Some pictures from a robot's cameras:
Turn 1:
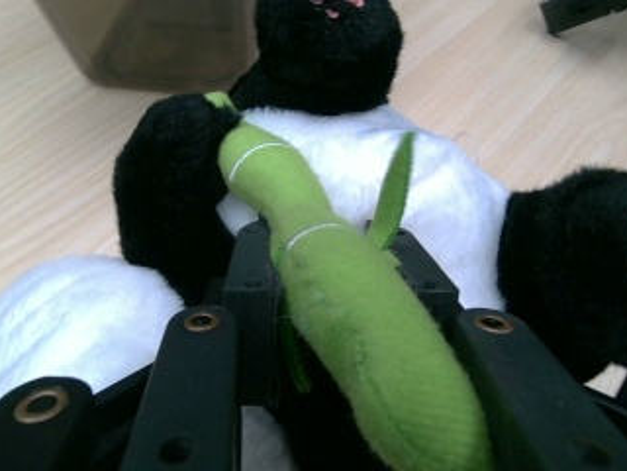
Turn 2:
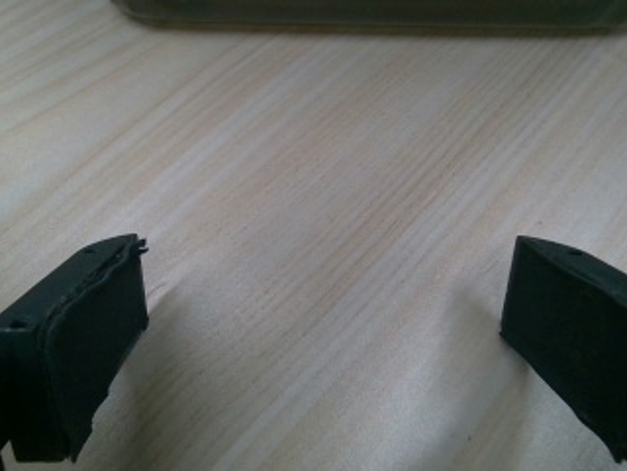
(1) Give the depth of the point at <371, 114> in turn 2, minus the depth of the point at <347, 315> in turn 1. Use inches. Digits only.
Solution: 2.5
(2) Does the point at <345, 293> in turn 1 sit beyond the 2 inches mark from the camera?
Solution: yes
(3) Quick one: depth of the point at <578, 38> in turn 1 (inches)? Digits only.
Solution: 13.0
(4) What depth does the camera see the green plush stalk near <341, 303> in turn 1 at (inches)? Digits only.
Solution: 2.8
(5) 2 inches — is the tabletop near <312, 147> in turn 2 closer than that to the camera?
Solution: no
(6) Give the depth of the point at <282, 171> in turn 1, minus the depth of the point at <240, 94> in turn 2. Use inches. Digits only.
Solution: -1.4
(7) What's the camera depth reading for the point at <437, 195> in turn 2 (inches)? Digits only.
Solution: 4.7
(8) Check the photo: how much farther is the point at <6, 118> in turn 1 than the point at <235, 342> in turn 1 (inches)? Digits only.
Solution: 7.8
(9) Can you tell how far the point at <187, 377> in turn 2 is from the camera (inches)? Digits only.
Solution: 3.7
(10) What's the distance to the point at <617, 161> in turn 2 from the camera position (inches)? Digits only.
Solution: 5.1
